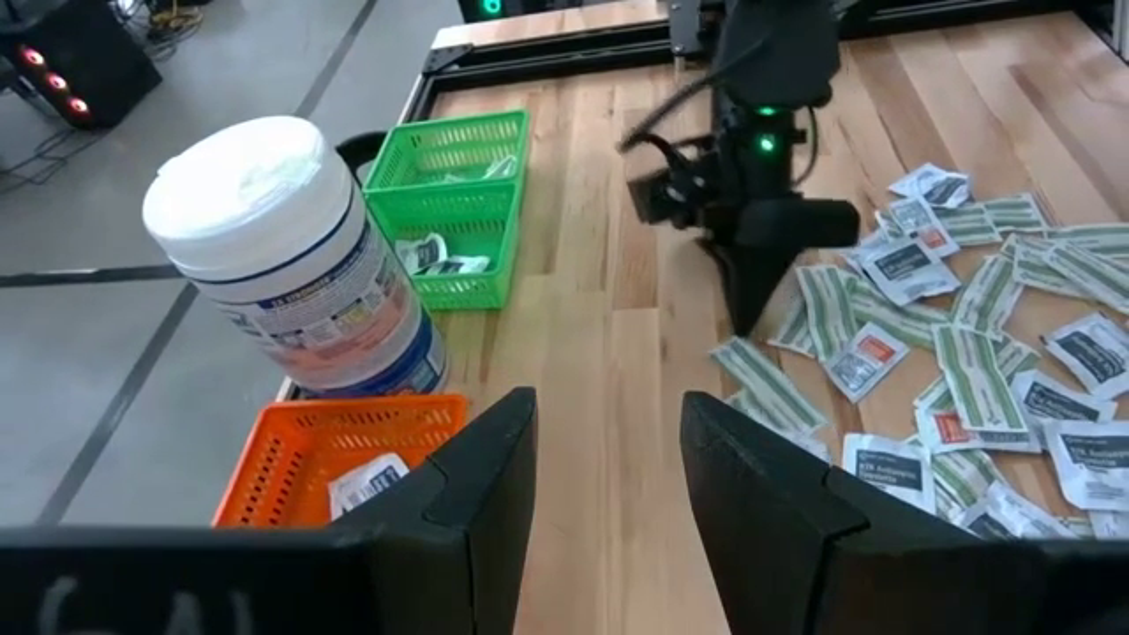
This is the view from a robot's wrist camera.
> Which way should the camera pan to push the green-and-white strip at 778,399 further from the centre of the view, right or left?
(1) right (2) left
2
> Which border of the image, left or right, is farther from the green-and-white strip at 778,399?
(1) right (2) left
2
